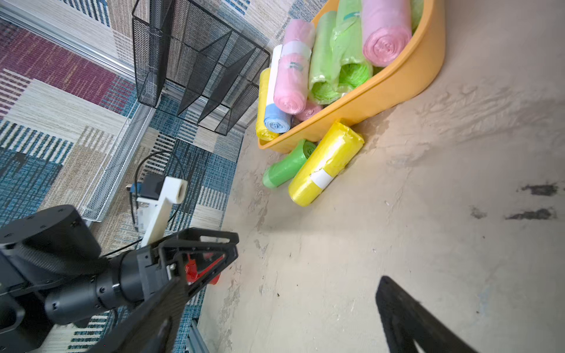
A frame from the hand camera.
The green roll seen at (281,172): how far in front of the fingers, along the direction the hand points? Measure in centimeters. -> 30.5 cm.
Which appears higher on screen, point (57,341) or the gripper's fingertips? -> The gripper's fingertips.
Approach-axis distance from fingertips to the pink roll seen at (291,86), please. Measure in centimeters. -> 24.6 cm.
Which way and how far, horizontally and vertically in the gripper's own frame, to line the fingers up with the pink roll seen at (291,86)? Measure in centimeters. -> Right by 1.5 cm and up by 6.7 cm.
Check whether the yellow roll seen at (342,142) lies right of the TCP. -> Yes.
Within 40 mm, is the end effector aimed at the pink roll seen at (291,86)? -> No.
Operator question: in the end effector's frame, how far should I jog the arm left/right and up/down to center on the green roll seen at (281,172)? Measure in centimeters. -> Right by 0.2 cm and down by 8.9 cm.
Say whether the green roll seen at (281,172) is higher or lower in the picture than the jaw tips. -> Higher.
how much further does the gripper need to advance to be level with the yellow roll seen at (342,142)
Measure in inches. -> 7.9 in.
